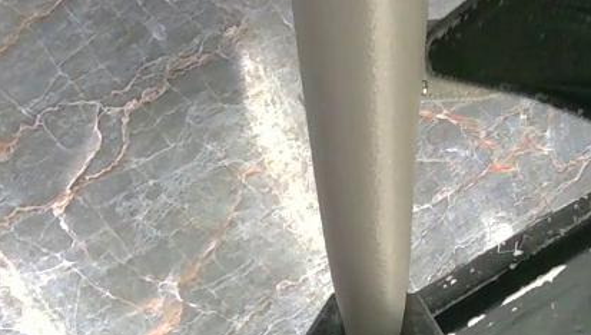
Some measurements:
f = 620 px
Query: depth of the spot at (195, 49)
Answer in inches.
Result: 8.9 in
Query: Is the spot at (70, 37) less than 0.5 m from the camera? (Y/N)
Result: Y
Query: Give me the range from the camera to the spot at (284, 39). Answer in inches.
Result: 9.3 in
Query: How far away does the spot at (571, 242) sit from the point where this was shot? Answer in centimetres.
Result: 32.6 cm
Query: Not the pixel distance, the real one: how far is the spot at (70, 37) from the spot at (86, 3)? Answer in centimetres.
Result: 1.2 cm
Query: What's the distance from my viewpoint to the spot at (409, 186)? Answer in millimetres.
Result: 97 mm
